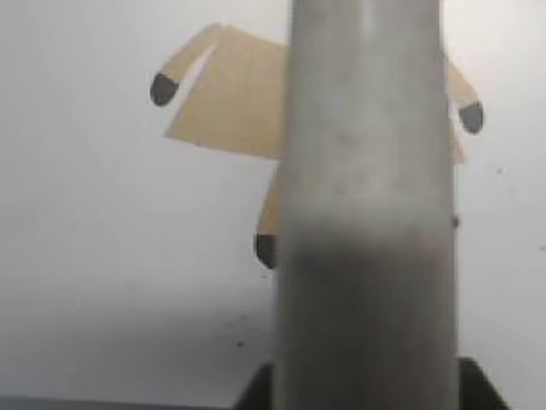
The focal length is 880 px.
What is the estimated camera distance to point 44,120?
7.54 inches

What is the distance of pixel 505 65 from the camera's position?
18.0 cm

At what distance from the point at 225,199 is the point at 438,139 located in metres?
0.106

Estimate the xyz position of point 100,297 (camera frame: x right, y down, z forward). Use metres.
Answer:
(-0.036, 0.020, 0.192)

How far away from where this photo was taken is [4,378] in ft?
0.642

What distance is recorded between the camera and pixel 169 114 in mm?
188

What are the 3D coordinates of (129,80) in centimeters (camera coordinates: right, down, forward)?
(-2.9, -2.5, 18.9)

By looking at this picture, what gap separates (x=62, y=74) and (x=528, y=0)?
3.80 inches

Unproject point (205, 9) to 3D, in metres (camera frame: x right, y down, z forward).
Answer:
(-0.013, -0.040, 0.186)

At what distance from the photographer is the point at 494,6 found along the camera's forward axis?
7.08 inches

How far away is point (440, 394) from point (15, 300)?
5.12 inches

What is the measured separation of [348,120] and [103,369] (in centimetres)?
12.6

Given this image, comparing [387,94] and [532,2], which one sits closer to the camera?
[387,94]

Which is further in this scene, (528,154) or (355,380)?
(528,154)

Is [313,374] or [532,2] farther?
[532,2]

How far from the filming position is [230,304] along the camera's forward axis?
0.622 feet

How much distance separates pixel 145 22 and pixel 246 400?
104mm

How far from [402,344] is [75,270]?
123 millimetres

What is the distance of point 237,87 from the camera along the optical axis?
186 millimetres

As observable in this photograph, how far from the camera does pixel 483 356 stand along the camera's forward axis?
18.4 centimetres

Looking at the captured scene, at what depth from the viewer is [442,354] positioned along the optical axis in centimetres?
8.5
